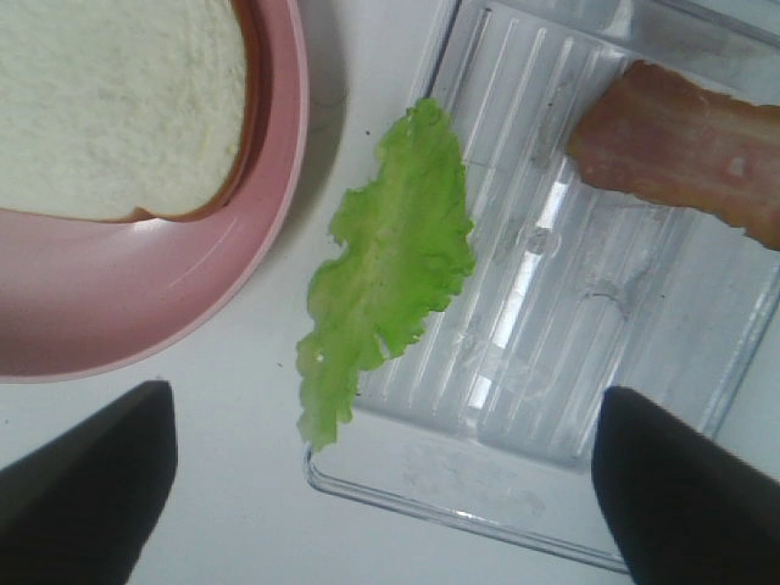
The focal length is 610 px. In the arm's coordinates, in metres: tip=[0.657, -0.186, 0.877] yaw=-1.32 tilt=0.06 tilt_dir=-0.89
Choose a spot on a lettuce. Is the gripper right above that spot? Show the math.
Lettuce: at (402, 228)
Where the gripper would land: (375, 310)
Error right in the picture ≈ 0.010 m
Error up in the picture ≈ 0.016 m
Picture right, in the arm's axes = (cos(yaw), sin(yaw)) = (cos(-1.32), sin(-1.32)) = (0.248, -0.969)
Picture up, in the arm's axes = (-sin(yaw), cos(yaw)) = (0.969, 0.248)
Move = error right × picture right + error up × picture up = 0.010 × (0.248, -0.969) + 0.016 × (0.969, 0.248) = (0.018, -0.006) m
New position = tip + move = (0.657, -0.186) + (0.018, -0.006) = (0.675, -0.192) m
Distance to move = √(0.018² + (-0.006)²) = 0.019 m
Lined up (within 0.02 m)? 0.019 < 0.02, so yes
